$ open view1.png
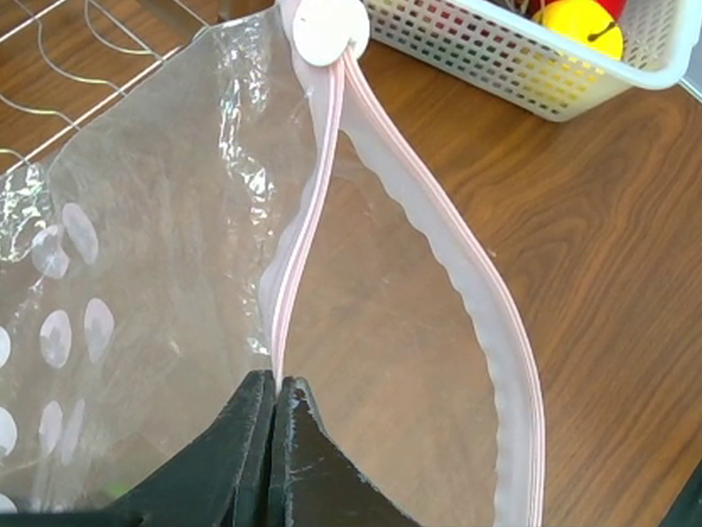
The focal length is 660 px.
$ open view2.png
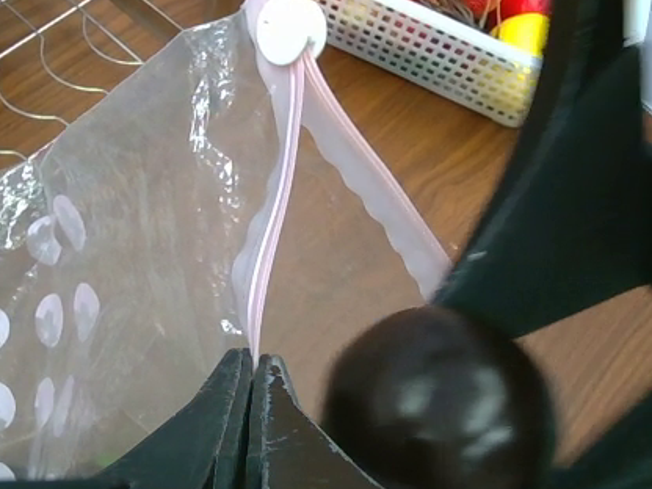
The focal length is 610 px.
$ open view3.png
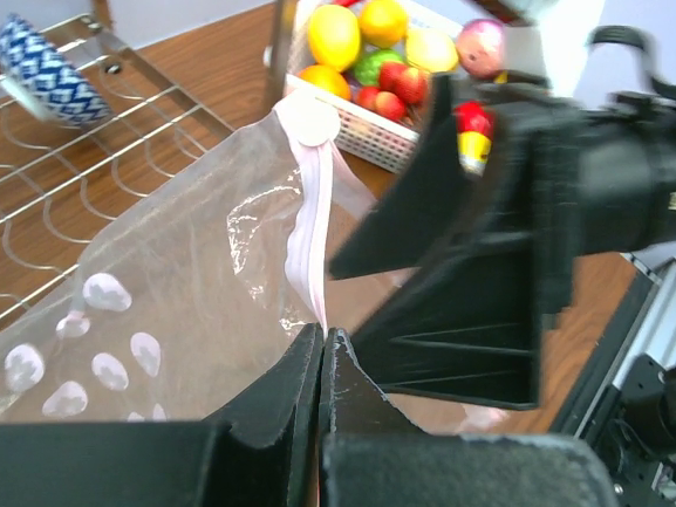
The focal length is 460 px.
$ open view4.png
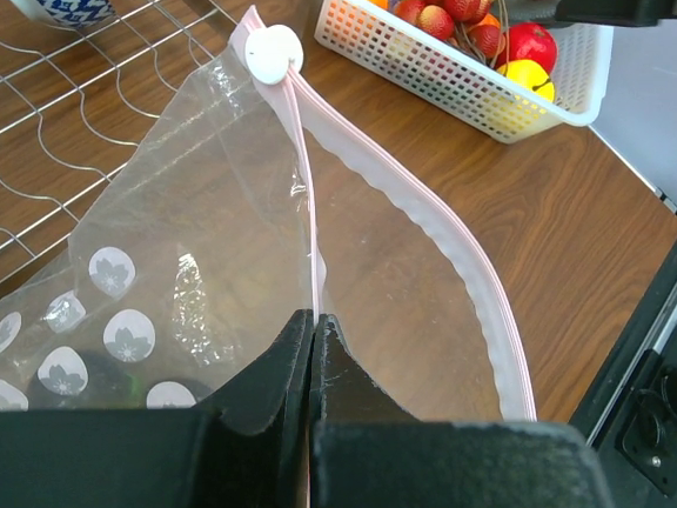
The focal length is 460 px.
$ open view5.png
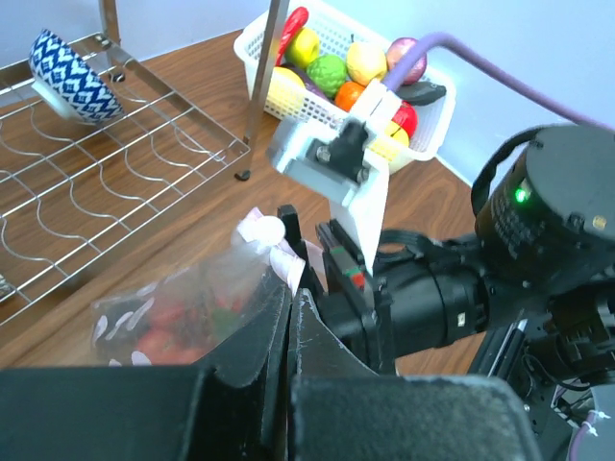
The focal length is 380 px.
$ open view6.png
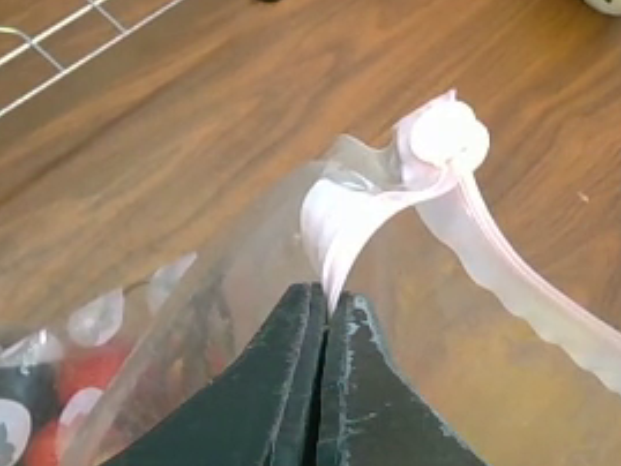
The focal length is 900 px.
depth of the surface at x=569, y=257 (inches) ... 20.5
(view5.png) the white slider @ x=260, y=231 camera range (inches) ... 7.3
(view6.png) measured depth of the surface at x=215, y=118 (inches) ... 19.5
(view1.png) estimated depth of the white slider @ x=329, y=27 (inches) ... 5.7
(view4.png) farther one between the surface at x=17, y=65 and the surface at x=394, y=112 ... surface at x=394, y=112
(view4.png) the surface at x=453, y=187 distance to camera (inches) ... 20.2
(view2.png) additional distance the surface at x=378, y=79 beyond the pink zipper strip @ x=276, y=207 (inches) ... 16.1
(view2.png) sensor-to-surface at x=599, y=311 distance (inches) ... 20.1
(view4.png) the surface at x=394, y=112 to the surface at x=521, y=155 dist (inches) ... 6.7
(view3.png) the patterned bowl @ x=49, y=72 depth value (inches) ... 16.4
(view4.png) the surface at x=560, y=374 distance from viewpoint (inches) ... 18.4
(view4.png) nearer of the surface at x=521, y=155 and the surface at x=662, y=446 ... surface at x=662, y=446
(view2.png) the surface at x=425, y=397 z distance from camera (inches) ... 5.2
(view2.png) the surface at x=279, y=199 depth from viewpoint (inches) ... 5.8
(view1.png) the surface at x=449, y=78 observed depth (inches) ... 21.8
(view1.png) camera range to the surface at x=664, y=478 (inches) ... 18.0
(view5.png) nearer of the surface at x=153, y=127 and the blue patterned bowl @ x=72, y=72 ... blue patterned bowl @ x=72, y=72
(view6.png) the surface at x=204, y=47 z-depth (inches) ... 20.2
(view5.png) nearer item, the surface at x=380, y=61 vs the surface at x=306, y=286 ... surface at x=306, y=286
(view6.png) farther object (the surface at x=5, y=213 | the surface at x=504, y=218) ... surface at x=504, y=218
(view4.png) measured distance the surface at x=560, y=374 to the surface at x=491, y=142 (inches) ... 10.9
